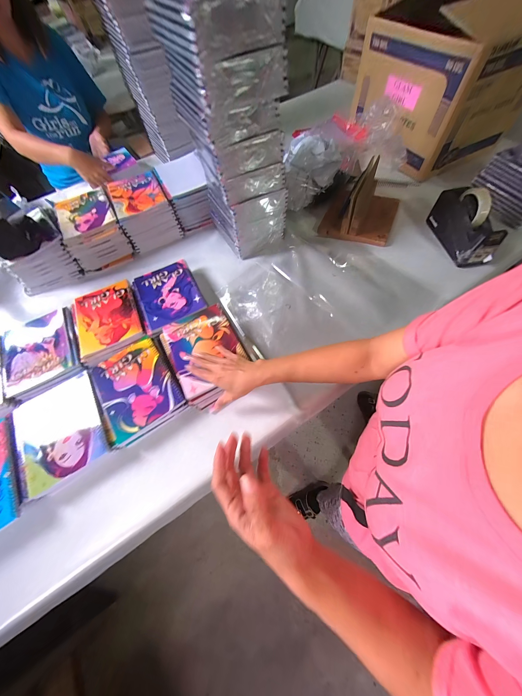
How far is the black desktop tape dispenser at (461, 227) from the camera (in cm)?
61.2
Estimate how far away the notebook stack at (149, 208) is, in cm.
73.2
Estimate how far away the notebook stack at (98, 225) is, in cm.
72.4
